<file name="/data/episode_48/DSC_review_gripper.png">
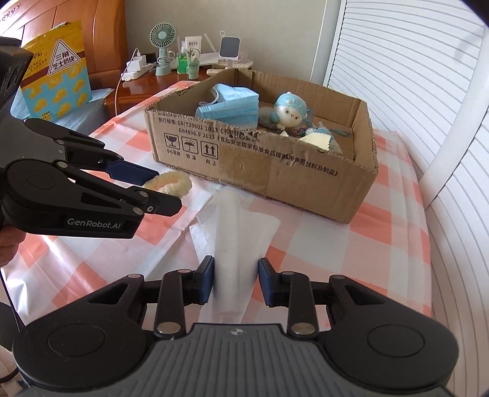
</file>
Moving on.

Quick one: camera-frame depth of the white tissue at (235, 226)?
About 0.152 m
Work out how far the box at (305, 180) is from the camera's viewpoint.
About 0.211 m
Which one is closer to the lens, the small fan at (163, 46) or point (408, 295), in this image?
Point (408, 295)
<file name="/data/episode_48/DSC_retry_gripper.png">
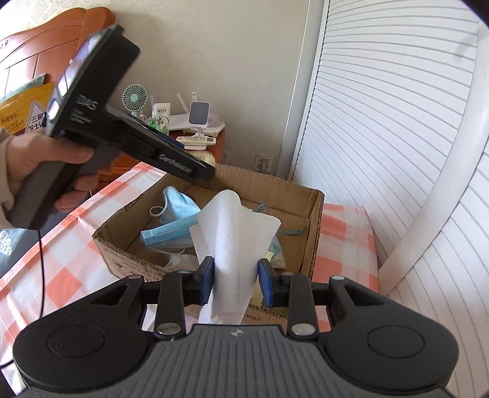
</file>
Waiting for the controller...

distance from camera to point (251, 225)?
About 0.156 m
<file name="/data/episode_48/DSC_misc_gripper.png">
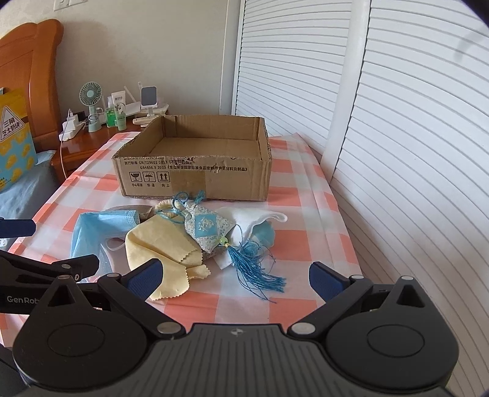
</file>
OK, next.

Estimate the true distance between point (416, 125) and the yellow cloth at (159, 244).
About 0.421 m
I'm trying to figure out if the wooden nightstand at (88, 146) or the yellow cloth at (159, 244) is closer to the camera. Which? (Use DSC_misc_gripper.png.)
The yellow cloth
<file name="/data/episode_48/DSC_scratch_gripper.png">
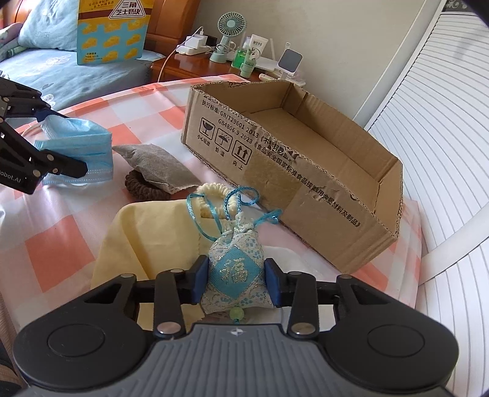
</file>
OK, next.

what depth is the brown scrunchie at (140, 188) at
About 0.189 m
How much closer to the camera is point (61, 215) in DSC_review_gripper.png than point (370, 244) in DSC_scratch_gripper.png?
0.092 m
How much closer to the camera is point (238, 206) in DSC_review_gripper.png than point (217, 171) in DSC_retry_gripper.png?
0.259 m
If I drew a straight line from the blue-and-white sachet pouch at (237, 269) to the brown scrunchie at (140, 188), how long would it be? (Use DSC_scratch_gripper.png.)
About 0.118 m
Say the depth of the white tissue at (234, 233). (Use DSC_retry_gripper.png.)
About 0.148 m
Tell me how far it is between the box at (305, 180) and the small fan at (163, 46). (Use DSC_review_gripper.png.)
About 0.787 m
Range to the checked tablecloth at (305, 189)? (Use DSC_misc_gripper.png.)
About 0.413 m
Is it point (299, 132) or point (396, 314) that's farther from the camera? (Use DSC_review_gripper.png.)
Point (299, 132)
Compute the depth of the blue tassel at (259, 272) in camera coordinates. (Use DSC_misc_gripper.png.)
About 0.250 m
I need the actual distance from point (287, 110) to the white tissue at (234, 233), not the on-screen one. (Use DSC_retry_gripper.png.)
About 0.932 m
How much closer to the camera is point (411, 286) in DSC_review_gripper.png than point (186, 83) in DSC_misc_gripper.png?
0.818 m
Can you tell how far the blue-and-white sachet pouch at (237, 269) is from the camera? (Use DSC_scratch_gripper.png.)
About 0.125 m
